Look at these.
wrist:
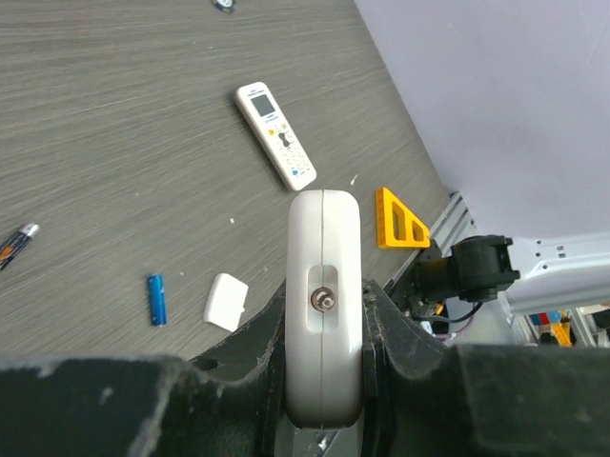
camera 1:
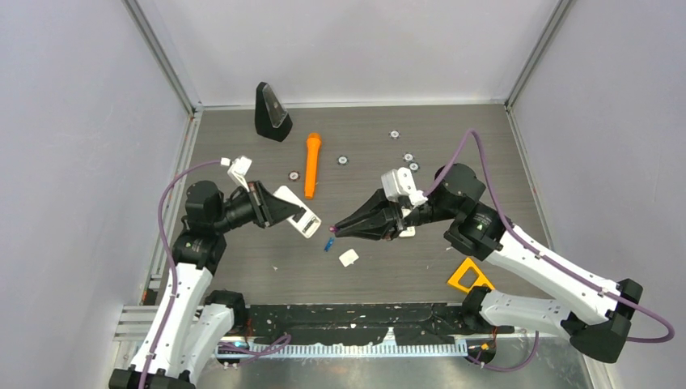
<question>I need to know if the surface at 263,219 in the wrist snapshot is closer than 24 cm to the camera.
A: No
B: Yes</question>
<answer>A</answer>
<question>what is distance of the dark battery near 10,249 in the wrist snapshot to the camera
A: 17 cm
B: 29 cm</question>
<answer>B</answer>
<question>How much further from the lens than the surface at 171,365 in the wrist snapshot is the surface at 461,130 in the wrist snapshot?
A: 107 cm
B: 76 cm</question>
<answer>B</answer>
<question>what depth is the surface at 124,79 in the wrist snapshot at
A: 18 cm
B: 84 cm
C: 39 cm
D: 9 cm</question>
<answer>C</answer>
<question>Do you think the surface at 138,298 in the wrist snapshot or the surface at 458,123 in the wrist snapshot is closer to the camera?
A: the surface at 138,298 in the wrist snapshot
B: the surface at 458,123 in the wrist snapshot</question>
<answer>A</answer>
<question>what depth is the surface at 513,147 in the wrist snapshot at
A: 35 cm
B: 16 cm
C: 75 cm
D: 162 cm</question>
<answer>C</answer>
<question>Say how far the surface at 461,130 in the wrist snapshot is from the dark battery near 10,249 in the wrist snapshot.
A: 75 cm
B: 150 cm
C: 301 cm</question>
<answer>A</answer>
